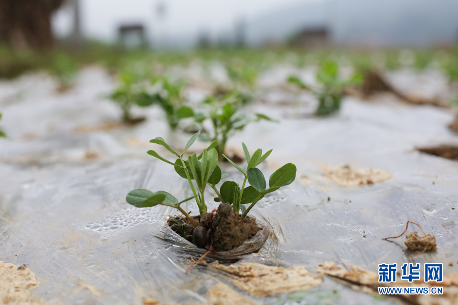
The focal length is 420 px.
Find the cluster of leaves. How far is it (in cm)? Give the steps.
Location: (211, 177)
Edge pixels: (127, 195), (295, 175)
Size in pixels = sqrt((295 - 127)**2 + (195 - 175)**2) = 169 px
Real size ~ 11.7 cm
Depth = focal length * real size / size in pixels = 420 * 11.7 / 169 = 29.1 cm
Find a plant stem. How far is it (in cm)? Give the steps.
Location: (191, 184)
Edge pixels: (180, 155), (202, 214)
Size in pixels = sqrt((202 - 180)**2 + (214 - 155)**2) = 63 px
Real size ~ 4.3 cm
Depth = focal length * real size / size in pixels = 420 * 4.3 / 63 = 28.7 cm
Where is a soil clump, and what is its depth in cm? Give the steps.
Location: (217, 229)
Edge pixels: (169, 225), (260, 229)
Size in pixels = sqrt((260 - 169)**2 + (229 - 225)**2) = 91 px
Real size ~ 6.2 cm
Depth = focal length * real size / size in pixels = 420 * 6.2 / 91 = 28.6 cm
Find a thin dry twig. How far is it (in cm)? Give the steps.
Location: (405, 230)
Edge pixels: (381, 238), (421, 225)
Size in pixels = sqrt((421 - 381)**2 + (238 - 225)**2) = 42 px
Real size ~ 2.9 cm
Depth = focal length * real size / size in pixels = 420 * 2.9 / 42 = 29.0 cm
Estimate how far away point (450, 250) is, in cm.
27.5
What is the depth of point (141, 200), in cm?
27.0
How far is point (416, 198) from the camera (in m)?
0.334
